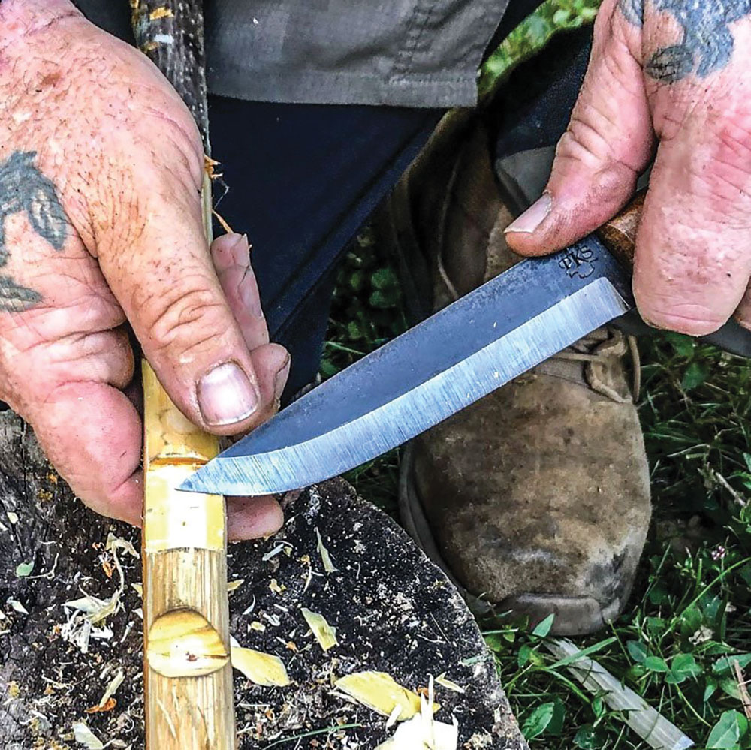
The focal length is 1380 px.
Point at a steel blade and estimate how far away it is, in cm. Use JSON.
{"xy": [425, 372], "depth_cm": 36.8}
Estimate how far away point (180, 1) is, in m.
0.409
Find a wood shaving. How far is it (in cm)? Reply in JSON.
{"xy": [381, 694], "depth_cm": 39.9}
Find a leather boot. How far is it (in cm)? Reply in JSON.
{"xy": [529, 435], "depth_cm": 54.3}
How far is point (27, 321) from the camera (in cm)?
37.7
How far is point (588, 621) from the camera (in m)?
0.534
